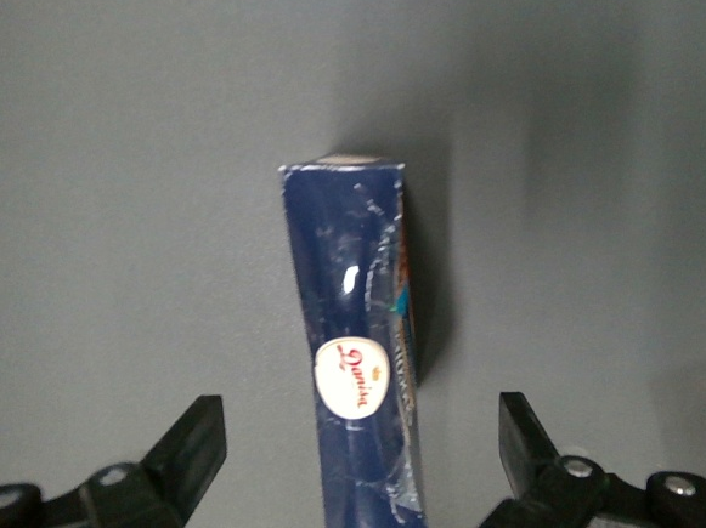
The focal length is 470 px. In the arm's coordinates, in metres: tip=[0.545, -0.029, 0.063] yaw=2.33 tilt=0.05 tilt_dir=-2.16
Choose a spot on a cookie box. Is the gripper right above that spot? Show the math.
Cookie box: pixel (360, 346)
Where the gripper would land: (369, 328)
Offset right in the picture ≈ 0.002 m
Offset up in the picture ≈ 0.023 m (measured in the arm's xy plane; from this camera angle, the point appears below the landing spot)
Picture right, in the arm's axes = (cos(yaw), sin(yaw)) = (cos(2.33), sin(2.33)) = (-0.688, 0.725)
Picture up, in the arm's axes = (-sin(yaw), cos(yaw)) = (-0.725, -0.688)
Move = offset right × picture right + offset up × picture up = 0.002 × (-0.688, 0.725) + 0.023 × (-0.725, -0.688) = (-0.018, -0.014) m
Target = tip + move = (0.545, -0.029) + (-0.018, -0.014) = (0.527, -0.043) m
Length of the move = √((-0.018)² + (-0.014)²) = 0.023 m
Lined up (within 0.02 m)? 0.023 ≥ 0.02, so no
